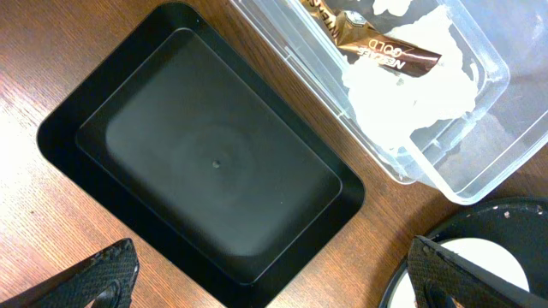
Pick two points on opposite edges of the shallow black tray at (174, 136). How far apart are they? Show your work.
Physical span ≈ 27.5 cm
Edges: (101, 65), (302, 266)
Span in pixels = √((302 − 101)² + (266 − 65)²) = 284 px
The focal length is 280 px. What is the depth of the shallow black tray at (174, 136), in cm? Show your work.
Depth = focal length × physical span ÷ span in pixels = 280 × 27.5 ÷ 284 = 27.1 cm
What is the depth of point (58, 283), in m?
0.064
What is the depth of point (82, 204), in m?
0.288
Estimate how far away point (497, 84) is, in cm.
32.4
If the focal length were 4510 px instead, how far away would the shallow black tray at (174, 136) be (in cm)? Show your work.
Depth = focal length × physical span ÷ span in pixels = 4510 × 27.5 ÷ 284 = 436.7 cm
